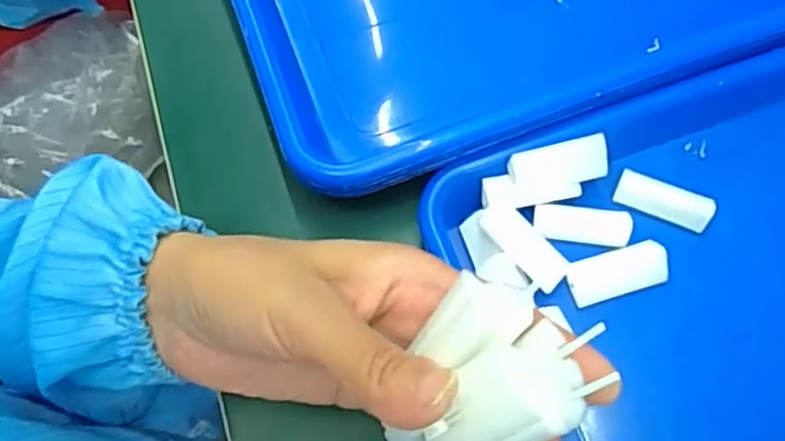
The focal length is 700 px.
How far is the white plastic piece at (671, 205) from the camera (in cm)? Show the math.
Edges: (616, 185), (712, 219)
Physical size ≈ 5.0 cm
Size in the image = √((712 - 616)² + (219 - 185)²) = 102 px
Distance from the camera = focal length · physical size / size in the image = 700 · 5.0 / 102 = 34.3 cm
